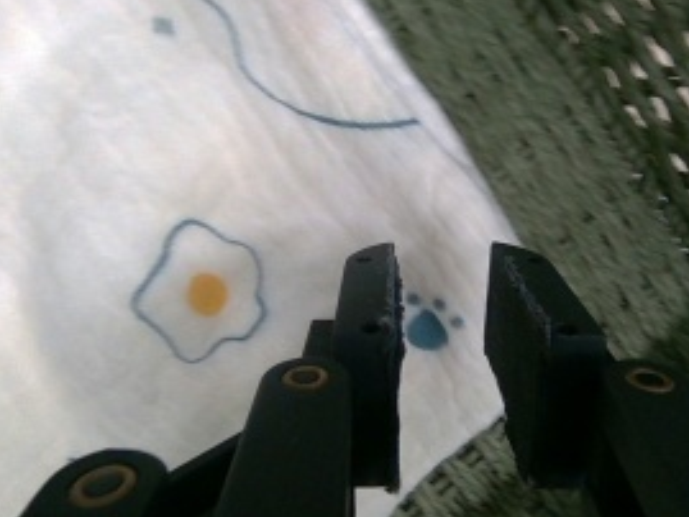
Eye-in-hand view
What is the Euclidean distance between the cloth located at [85, 180] and point [477, 408]? No need to be exact.
Answer:
10 centimeters or so.
depth of the cloth located at [85, 180]
No need to be exact.
Answer:
12 centimeters from the camera.
What's the spatial distance between point [306, 95] and point [339, 72]? No need to be exact.
Answer:
1 centimeter or so.
Say whether point [339, 72] is located less than 30 centimeters from the camera that shot this.
Answer:
yes
